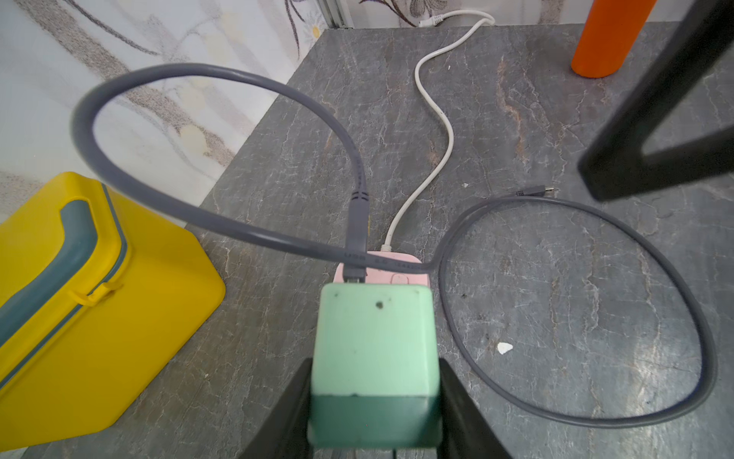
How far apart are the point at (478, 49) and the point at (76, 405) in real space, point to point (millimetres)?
Best guess: 634 millimetres.
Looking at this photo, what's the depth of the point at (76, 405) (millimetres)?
Roughly 254 millimetres from the viewpoint.
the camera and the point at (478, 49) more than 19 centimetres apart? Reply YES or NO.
YES
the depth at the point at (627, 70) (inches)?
Around 12.1 inches.
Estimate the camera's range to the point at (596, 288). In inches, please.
Looks like 8.9 inches.
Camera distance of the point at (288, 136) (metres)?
Somewhere near 0.433 metres.
